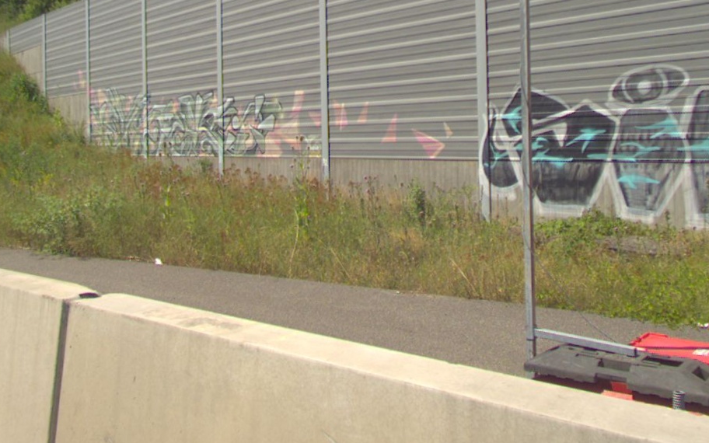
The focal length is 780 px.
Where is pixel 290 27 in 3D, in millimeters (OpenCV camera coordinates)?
(-1370, -4002, 16105)

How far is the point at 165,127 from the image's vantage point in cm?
2051

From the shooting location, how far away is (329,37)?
1516 centimetres

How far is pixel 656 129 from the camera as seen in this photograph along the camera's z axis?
10424mm

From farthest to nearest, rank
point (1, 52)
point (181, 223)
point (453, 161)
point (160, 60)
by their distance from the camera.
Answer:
point (1, 52)
point (160, 60)
point (453, 161)
point (181, 223)

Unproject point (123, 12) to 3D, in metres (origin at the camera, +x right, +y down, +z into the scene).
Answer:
(-6.77, -5.95, 21.90)

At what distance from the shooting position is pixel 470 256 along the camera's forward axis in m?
8.85

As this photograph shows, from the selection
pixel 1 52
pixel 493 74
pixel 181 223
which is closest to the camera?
pixel 181 223

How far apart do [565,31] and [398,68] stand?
3.44 meters

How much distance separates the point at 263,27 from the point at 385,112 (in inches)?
169

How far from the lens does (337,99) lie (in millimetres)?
15128

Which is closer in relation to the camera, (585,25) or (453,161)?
(585,25)

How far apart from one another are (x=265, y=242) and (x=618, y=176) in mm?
5149

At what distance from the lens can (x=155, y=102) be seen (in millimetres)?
20907

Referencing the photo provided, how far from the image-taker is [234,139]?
1808 cm

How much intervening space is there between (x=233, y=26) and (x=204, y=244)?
954 centimetres

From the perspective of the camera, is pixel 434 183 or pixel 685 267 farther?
pixel 434 183

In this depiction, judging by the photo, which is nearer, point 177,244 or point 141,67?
point 177,244

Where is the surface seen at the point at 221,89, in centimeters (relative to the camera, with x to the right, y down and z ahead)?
(-319, -306, 1827)

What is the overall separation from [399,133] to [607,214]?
4153mm

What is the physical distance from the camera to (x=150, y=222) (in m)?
10.2

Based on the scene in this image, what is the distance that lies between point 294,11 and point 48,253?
7927 millimetres

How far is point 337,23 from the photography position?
14941 millimetres
